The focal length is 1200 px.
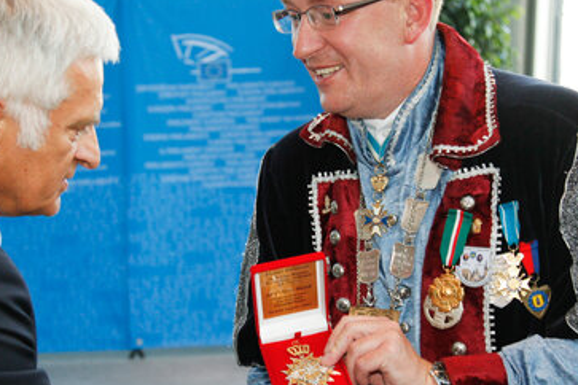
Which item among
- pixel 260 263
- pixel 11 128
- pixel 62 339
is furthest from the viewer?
pixel 62 339

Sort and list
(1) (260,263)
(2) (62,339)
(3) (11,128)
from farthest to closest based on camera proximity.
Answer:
(2) (62,339) → (1) (260,263) → (3) (11,128)

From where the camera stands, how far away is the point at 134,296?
7.73 meters

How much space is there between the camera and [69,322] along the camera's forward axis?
7645mm

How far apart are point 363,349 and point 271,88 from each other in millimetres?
6011

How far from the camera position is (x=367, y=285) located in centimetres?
203

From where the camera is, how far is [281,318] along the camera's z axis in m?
2.03

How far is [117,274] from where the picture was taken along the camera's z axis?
7.68 metres

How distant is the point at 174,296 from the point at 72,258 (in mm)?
715

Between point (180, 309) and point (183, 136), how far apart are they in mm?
1139

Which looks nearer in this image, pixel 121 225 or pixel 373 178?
pixel 373 178

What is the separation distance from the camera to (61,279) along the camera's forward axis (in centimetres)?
759

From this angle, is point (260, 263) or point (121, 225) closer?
point (260, 263)

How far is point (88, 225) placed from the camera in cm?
759

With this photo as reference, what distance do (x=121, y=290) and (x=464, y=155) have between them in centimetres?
597

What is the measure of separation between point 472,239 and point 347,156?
0.95ft

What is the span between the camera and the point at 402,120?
206 centimetres

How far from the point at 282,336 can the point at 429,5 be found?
24.2 inches

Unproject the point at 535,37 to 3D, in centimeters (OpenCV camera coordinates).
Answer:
(193, -121, 948)

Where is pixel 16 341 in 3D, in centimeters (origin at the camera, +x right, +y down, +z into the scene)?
(-37, 20, 162)

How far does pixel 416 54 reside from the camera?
2.07 m

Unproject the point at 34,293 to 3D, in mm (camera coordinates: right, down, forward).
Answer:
(-1632, 647, 7599)

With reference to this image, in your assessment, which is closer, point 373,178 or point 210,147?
point 373,178
